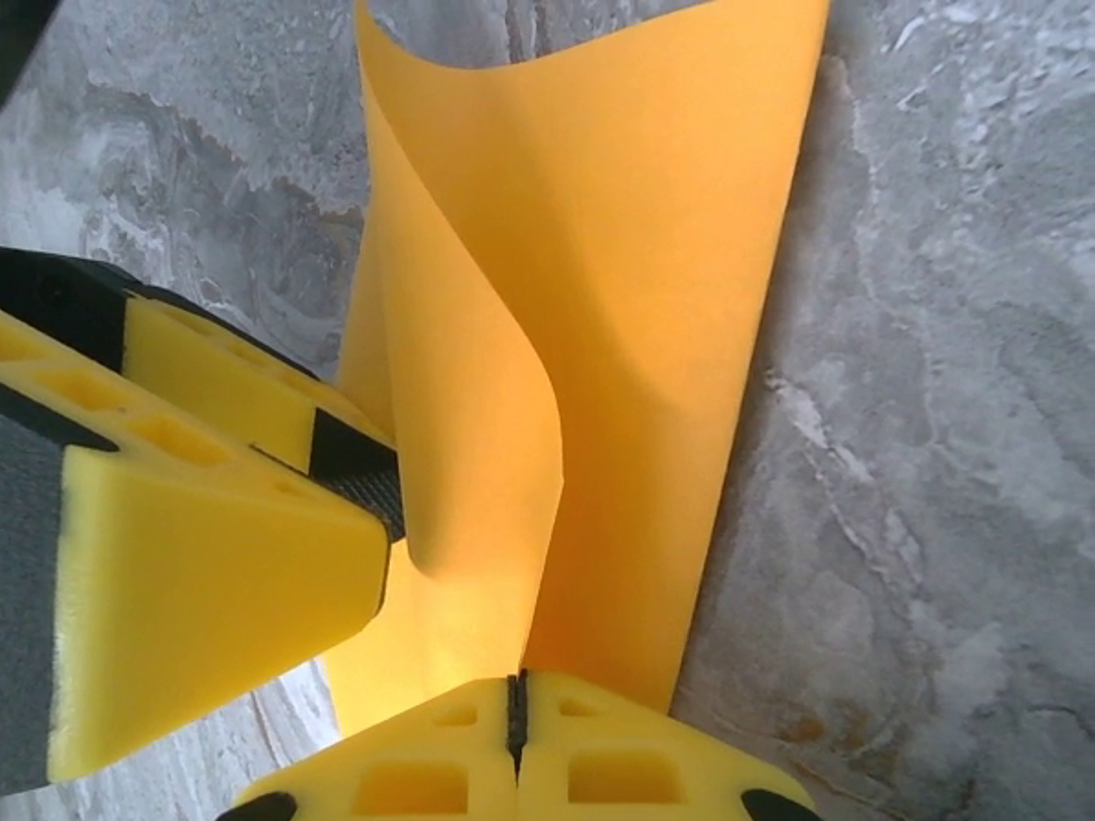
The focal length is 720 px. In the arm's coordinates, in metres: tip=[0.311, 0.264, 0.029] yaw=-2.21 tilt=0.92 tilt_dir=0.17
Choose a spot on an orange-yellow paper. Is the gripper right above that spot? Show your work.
Orange-yellow paper: at (577, 210)
Going straight down, the gripper lands at: (578, 696)
Error right in the image ~ 0.006 m
Error up in the image ~ 0.071 m
Image right, in the arm's axes = (cos(yaw), sin(yaw)) = (cos(-2.21), sin(-2.21)) = (-0.597, -0.803)
Image up, in the arm's axes = (-sin(yaw), cos(yaw)) = (0.803, -0.597)
Move = error right * image right + error up * image up = 0.006 * (-0.597, -0.803) + 0.071 * (0.803, -0.597) = (0.053, -0.047) m
Goal = tip + move = (0.311, 0.264) + (0.053, -0.047) = (0.364, 0.217) m
Length of the move = sqrt(0.053**2 + (-0.047)**2) = 0.071 m
Lined up (within 0.02 m)? 0.071 >= 0.02, so no
